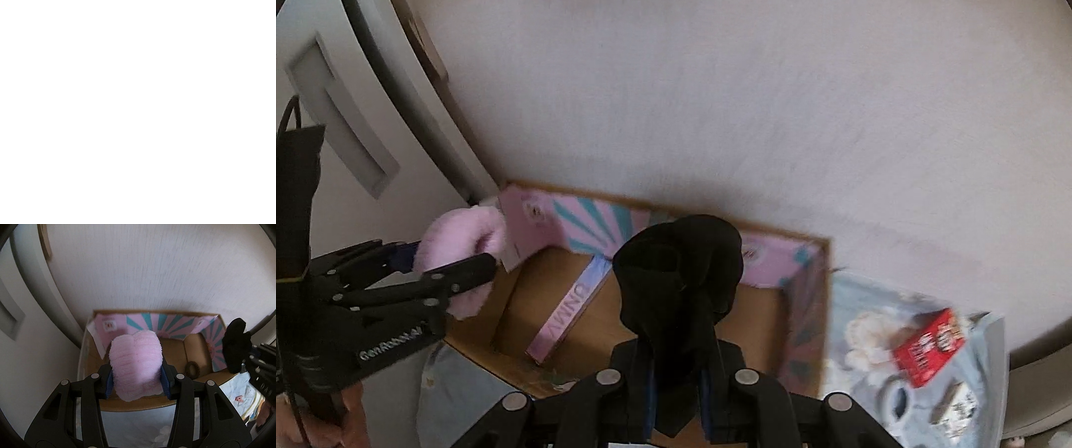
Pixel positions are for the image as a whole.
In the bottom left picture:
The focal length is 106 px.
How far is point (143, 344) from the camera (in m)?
0.103
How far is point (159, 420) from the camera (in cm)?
19.6
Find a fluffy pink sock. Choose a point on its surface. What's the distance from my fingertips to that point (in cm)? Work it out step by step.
Where the fingertips would meet: pixel (137, 362), depth ≈ 13.1 cm
Fluffy pink sock: pixel (136, 360), depth ≈ 9.2 cm
Forward = object depth - fingertip depth = 9.2 - 13.1 = -3.9 cm
Right of the fingertips ≈ -0.1 cm
Down from the fingertips ≈ -1.2 cm
Straight-line distance = √(forward² + right² + down²) = √((-3.9)² + (-0.1)² + (-1.2)²) = 4.1 cm
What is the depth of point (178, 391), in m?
0.065
